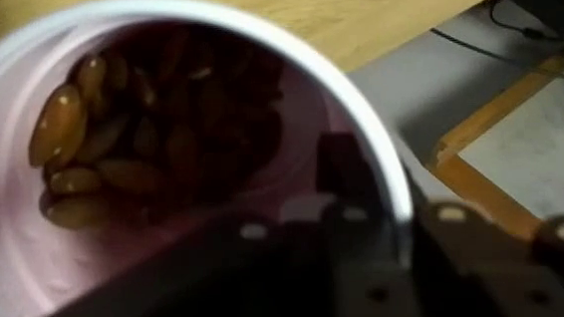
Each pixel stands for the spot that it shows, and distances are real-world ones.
- pixel (511, 259)–pixel (533, 140) distance: 1.258 metres
- closer to viewer pixel (50, 205) vs pixel (368, 201): pixel (368, 201)
- pixel (18, 236) camera depth: 0.173 metres
- nearest pick (pixel (334, 207), pixel (533, 140)): pixel (334, 207)
